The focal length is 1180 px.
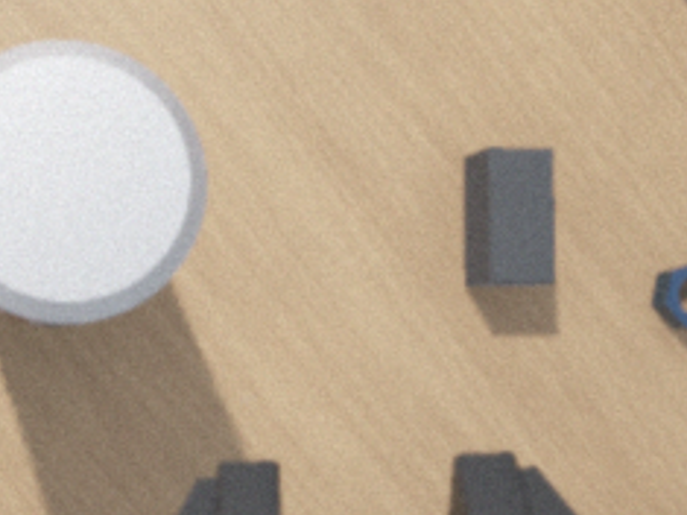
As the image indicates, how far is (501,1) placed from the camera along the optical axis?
38.4 cm

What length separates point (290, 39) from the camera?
36.5 cm

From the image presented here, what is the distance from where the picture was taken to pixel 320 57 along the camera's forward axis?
14.45 inches

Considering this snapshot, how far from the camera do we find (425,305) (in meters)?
0.37

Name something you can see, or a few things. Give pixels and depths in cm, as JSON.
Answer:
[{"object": "block", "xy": [510, 217], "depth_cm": 35.5}, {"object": "can", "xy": [62, 182], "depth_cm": 21.3}]

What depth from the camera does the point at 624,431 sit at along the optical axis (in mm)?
386

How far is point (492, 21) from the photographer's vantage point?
15.07 inches

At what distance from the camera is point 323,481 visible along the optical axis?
1.177 ft

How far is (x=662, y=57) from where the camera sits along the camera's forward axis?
1.305 ft
